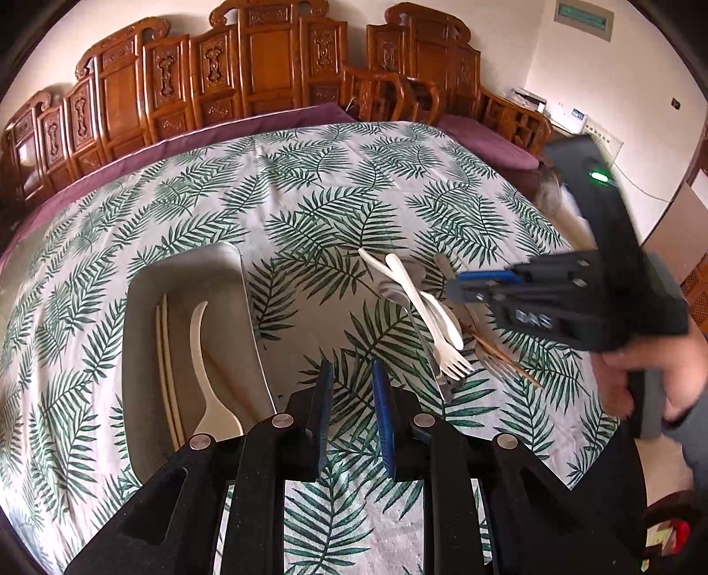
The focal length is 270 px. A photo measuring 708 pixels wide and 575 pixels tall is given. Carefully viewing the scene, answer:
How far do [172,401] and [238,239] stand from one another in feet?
0.679

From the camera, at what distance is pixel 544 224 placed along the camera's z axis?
42.1cm

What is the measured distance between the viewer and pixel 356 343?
0.820ft

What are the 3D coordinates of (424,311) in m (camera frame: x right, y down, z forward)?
(0.069, 0.010, 0.259)

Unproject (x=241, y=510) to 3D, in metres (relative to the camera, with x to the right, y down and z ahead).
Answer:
(-0.026, 0.048, 0.045)

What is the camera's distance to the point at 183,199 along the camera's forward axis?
36.4 cm

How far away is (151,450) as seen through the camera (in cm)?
14.3

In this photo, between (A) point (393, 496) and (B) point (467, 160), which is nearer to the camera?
(A) point (393, 496)

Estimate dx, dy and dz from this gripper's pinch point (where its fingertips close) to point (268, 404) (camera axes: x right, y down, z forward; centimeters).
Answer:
(-7.1, 5.1, 7.8)

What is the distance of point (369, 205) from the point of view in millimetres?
373

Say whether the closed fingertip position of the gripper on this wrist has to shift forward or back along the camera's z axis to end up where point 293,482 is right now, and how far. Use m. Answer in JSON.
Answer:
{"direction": "forward", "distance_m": 0.043}

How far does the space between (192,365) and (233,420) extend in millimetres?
75

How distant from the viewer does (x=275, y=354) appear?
0.236 meters

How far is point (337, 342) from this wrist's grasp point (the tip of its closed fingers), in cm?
11.9

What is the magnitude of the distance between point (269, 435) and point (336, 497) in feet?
0.477

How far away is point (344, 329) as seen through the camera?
0.844 feet

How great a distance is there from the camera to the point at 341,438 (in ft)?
0.651

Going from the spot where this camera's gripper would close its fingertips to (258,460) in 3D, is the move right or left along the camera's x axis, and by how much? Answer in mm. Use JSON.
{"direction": "left", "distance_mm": 26}

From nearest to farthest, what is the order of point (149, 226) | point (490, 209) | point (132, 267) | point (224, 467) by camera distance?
1. point (224, 467)
2. point (132, 267)
3. point (149, 226)
4. point (490, 209)

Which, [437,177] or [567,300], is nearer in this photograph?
[567,300]

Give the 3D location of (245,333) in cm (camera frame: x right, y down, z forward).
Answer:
(-10.3, 3.1, 24.3)

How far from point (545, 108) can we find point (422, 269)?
6.079 feet

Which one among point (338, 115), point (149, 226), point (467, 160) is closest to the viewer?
point (149, 226)

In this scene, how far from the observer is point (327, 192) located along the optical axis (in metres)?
0.387

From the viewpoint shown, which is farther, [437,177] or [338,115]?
[338,115]

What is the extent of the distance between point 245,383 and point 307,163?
39.0 centimetres

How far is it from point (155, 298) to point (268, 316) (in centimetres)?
13.3
